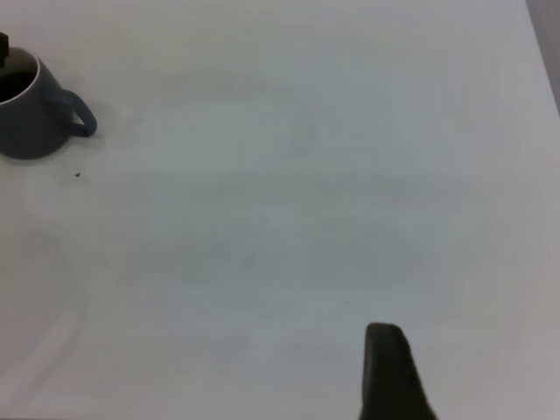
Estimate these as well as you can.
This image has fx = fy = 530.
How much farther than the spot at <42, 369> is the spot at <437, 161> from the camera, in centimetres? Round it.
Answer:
11 cm
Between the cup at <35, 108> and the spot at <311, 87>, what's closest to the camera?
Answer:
the cup at <35, 108>
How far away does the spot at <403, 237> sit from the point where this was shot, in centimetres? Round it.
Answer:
52 cm
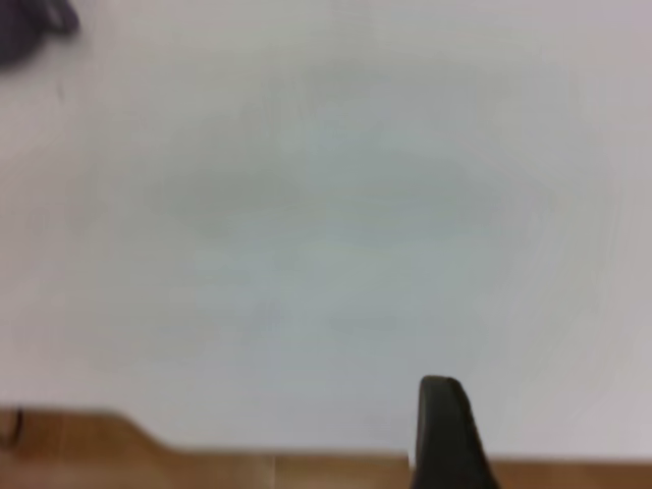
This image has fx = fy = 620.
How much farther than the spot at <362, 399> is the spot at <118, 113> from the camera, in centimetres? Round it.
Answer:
7 cm
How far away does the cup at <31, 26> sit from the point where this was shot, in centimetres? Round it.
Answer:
50 cm
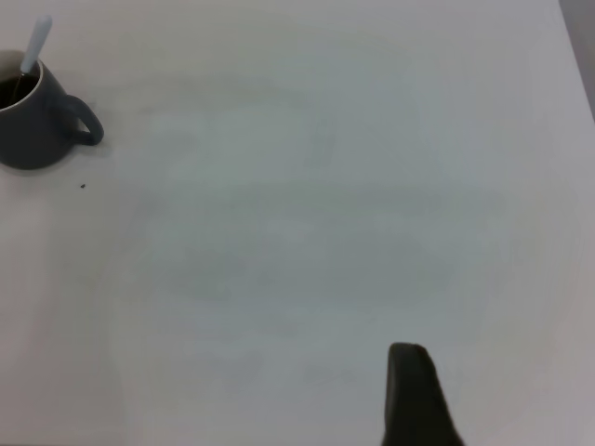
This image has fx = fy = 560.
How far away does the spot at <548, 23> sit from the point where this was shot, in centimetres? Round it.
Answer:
67 cm
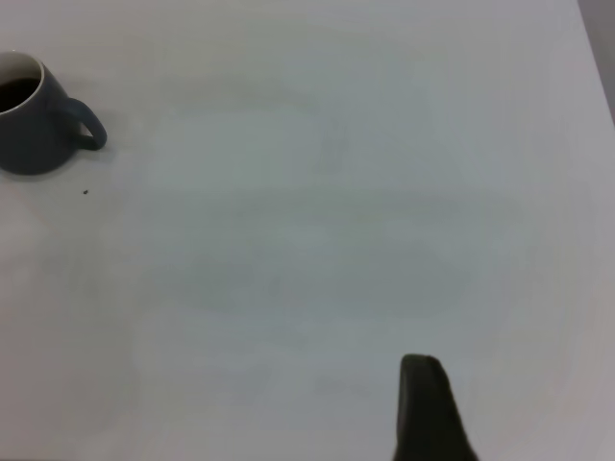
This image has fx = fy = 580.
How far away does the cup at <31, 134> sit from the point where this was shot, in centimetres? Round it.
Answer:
52 cm
